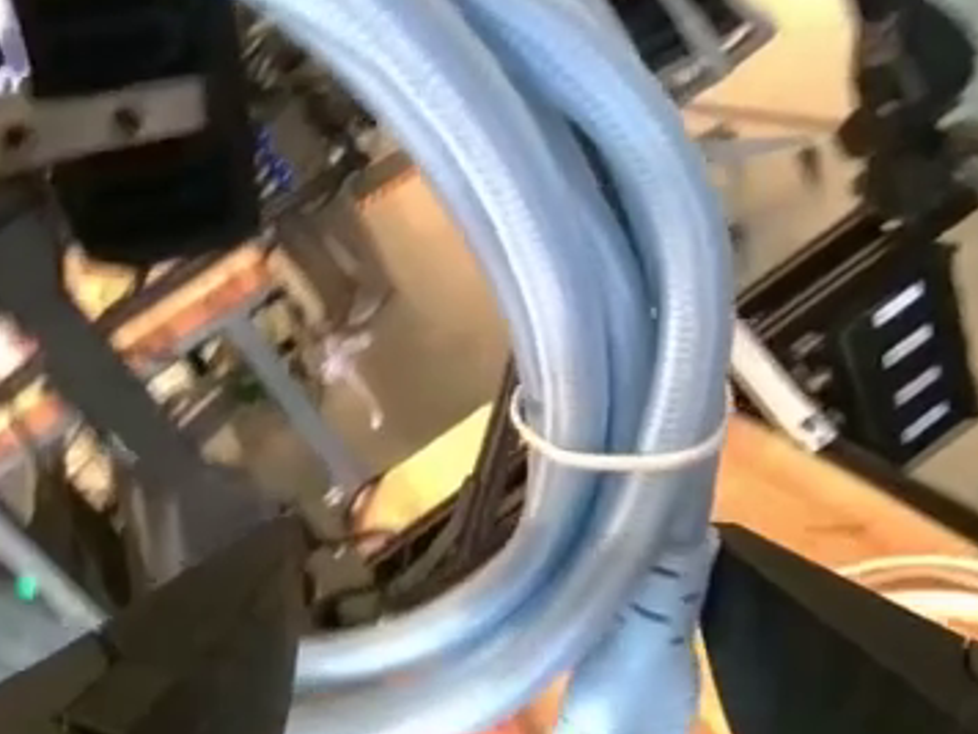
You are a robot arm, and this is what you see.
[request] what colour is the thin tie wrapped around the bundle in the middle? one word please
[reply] white
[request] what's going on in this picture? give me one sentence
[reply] a bundled coil of shiny blue tubing or cable is up close between two dark gripper fingers, with a cluttered workspace blurred behind it.
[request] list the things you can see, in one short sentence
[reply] there's a coiled blue tube or cable with a thin tie, two dark gripper fingers, a wooden surface, metal frame parts and some black equipment.
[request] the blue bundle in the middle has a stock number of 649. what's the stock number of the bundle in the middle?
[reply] it's 649
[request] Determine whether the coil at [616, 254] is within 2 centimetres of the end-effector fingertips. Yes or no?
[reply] no
